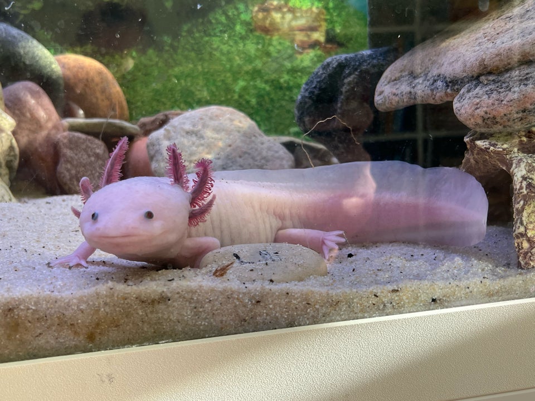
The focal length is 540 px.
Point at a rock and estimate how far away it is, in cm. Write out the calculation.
Pixel: (217, 141)
Endpoints: (149, 136), (289, 152)
Size in the image = sqrt((289 - 149)^2 + (152 - 136)^2) = 141 px
Real size: about 7.3 cm
Depth = focal length * real size / size in the image = 540 * 7.3 / 141 = 28.0 cm
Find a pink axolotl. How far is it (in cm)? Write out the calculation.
Pixel: (275, 208)
Endpoints: (77, 215), (485, 201)
Size in the image = sqrt((485 - 77)^2 + (215 - 201)^2) = 408 px
Real size: about 21.6 cm
Depth = focal length * real size / size in the image = 540 * 21.6 / 408 = 28.6 cm
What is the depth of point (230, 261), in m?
0.244
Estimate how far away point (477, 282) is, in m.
0.253
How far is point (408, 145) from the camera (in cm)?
27.1
